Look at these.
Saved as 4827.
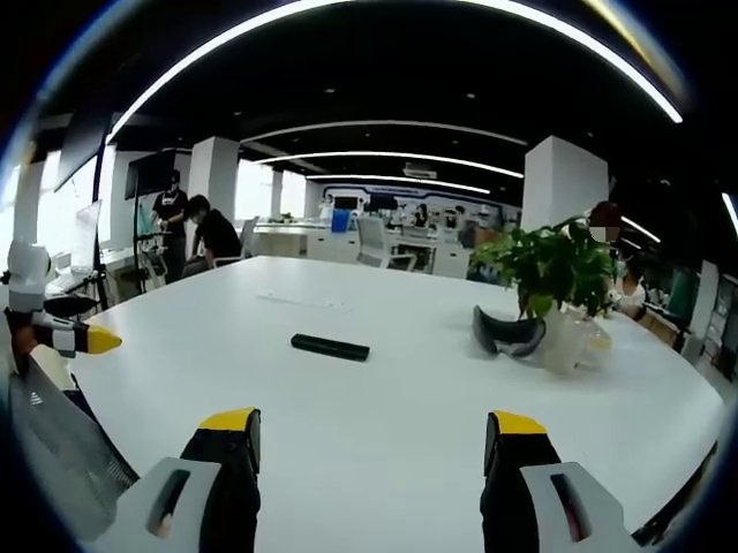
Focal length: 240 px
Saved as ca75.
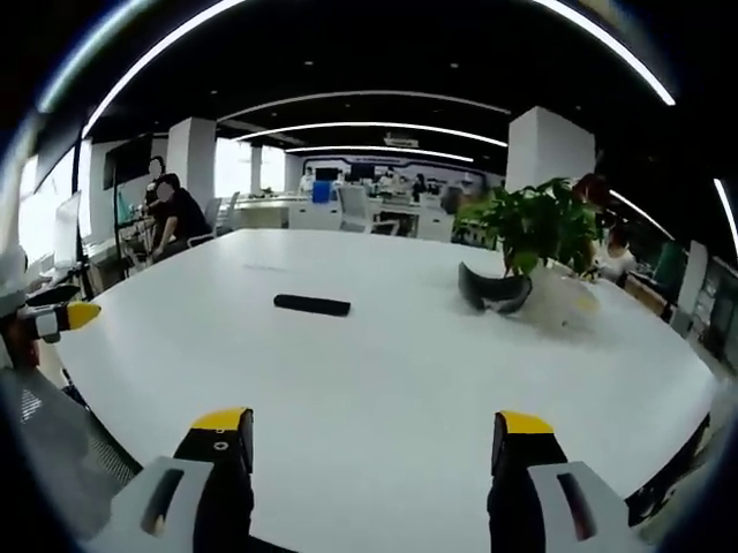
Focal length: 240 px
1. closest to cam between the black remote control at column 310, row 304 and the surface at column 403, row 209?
the black remote control at column 310, row 304
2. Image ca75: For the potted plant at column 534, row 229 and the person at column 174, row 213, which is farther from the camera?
the person
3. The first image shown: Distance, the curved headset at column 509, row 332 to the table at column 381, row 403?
340mm
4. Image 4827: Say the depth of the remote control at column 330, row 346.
441mm
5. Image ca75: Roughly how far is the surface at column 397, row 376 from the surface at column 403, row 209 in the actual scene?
2471mm
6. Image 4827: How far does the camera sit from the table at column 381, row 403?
320mm
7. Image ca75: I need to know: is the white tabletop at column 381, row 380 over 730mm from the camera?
no
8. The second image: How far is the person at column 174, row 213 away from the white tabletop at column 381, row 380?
2239mm
